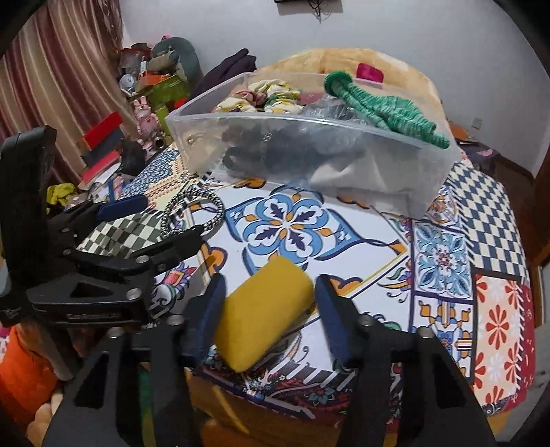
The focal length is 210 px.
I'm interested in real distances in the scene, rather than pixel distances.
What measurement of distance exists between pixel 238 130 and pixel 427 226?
180 mm

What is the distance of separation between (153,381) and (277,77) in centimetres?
32.4

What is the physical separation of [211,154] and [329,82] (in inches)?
5.05

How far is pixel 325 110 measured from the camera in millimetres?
156

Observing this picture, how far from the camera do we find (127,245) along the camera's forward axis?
0.595 feet

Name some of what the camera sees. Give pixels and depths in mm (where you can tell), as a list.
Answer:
- green knitted glove (384, 106): 127 mm
- floral scrunchie (271, 94): 182 mm
- yellow sponge (264, 311): 102 mm
- clear plastic bin (309, 137)

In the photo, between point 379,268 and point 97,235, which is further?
point 97,235

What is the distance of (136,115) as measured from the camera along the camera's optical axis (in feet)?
2.791

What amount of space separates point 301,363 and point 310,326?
0.024 m

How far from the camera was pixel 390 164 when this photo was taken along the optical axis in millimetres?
127

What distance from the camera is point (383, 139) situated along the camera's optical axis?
0.114 m

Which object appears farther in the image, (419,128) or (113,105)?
(113,105)

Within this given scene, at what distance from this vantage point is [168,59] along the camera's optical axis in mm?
1127

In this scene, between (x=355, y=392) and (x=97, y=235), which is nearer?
(x=355, y=392)

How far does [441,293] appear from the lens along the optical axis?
112 mm

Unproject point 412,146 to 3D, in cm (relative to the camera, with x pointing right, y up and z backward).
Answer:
(9.2, 5.2, -10.6)

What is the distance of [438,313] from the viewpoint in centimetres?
10.4

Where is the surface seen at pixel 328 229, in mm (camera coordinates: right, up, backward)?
(46, -1, -160)
